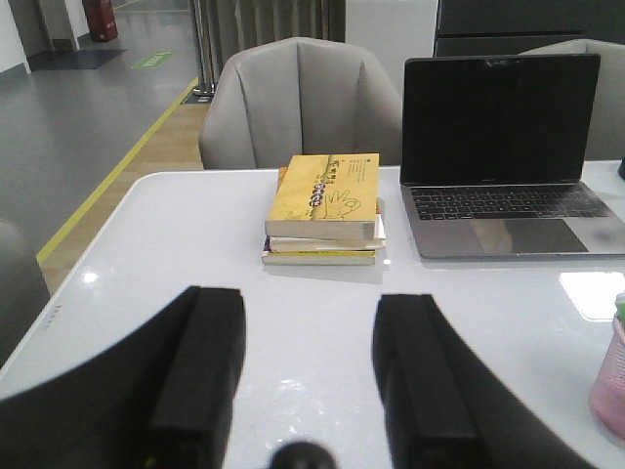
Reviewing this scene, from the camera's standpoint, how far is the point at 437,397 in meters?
0.08

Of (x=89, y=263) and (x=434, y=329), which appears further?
(x=89, y=263)

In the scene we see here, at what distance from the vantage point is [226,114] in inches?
41.88

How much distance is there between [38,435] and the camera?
6.1 centimetres

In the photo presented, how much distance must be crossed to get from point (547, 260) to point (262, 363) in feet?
1.31

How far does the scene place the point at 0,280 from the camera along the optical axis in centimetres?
69.5

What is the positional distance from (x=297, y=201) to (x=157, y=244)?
0.711 feet

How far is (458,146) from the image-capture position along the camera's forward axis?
79.3 cm

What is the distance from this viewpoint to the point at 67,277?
25.13 inches

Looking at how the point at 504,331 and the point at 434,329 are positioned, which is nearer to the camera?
the point at 434,329

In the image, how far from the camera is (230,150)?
107.2cm

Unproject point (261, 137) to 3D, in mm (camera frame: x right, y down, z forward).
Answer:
(-123, -178, 1131)

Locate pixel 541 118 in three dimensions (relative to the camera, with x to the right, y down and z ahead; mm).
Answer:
(366, -151, 774)

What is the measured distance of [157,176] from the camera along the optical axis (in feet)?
2.93

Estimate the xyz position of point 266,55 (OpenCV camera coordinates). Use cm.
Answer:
(-10.9, -36.4, 111.0)

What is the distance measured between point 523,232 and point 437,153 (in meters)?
0.19

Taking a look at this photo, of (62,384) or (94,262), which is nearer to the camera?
(62,384)

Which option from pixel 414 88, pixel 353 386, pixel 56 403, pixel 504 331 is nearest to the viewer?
pixel 56 403

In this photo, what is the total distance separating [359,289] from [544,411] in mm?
236

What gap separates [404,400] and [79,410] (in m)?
0.05

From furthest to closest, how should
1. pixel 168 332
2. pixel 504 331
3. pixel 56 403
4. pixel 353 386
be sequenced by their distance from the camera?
pixel 504 331
pixel 353 386
pixel 168 332
pixel 56 403

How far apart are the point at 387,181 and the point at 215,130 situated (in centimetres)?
41.2

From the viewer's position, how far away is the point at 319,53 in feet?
3.65
